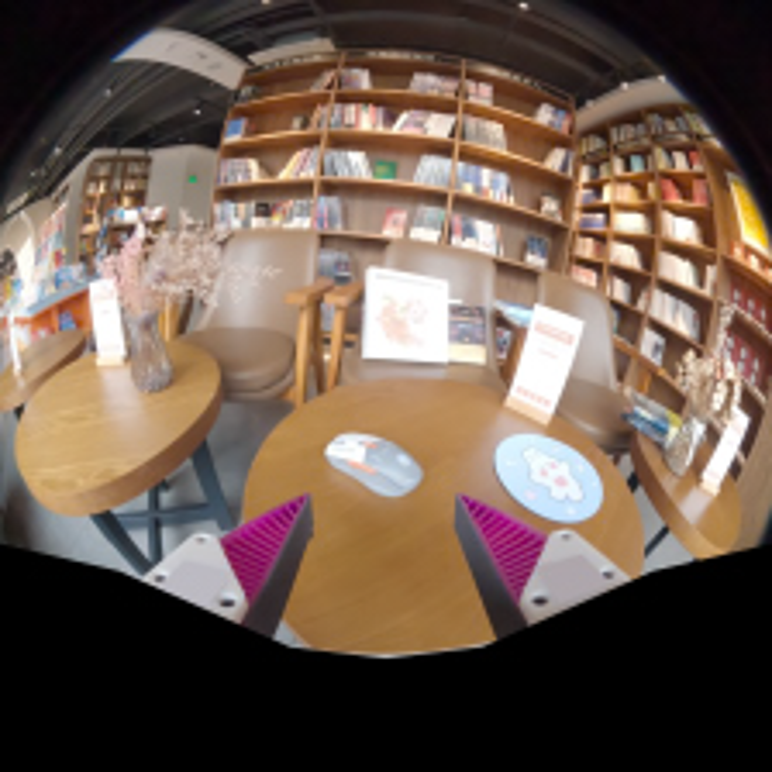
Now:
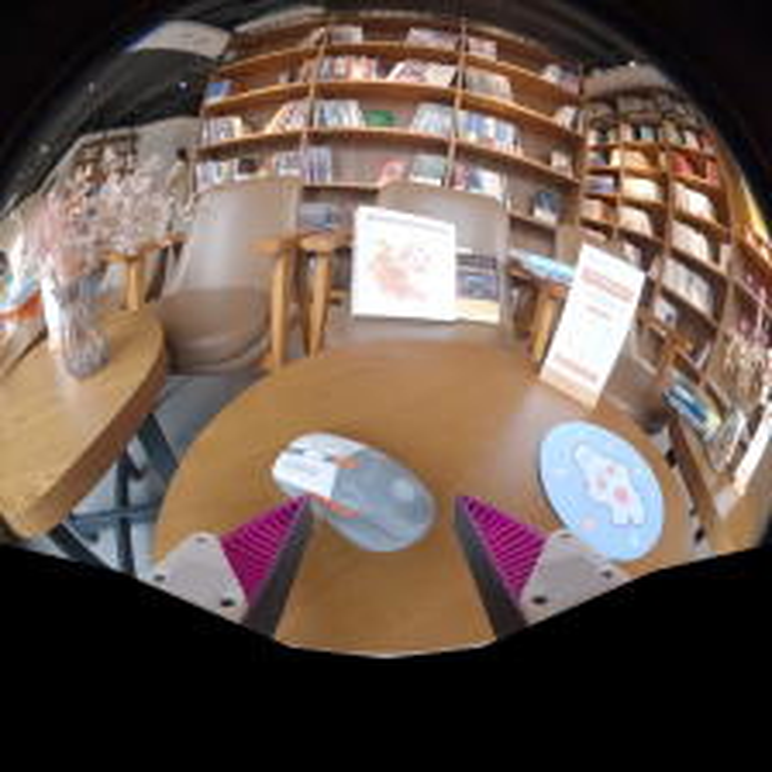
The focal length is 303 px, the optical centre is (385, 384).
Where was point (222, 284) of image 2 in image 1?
[248, 325]
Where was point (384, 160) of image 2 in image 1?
[388, 210]
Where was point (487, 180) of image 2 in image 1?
[481, 229]
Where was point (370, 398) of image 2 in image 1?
[381, 416]
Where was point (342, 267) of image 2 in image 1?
[352, 312]
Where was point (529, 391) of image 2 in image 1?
[496, 414]
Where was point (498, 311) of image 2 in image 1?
[484, 354]
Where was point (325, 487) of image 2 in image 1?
[359, 457]
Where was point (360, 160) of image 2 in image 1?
[366, 209]
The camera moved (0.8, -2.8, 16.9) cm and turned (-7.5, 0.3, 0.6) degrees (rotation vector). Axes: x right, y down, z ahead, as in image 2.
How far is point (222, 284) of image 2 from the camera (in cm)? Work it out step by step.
In image 1: (248, 325)
Lens distortion: too large to triangulate
Depth ≈ 88.3 cm
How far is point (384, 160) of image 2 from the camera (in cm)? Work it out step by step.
In image 1: (388, 210)
Lens distortion: too large to triangulate
Depth ≈ 153.3 cm
